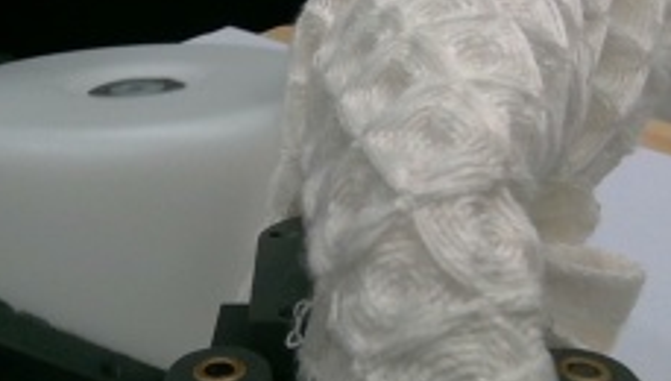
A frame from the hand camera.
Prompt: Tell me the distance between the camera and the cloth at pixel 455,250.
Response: 62 mm

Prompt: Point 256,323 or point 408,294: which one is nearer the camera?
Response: Point 408,294

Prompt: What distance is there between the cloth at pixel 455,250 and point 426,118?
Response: 15 mm

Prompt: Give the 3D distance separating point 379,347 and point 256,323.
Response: 28 mm

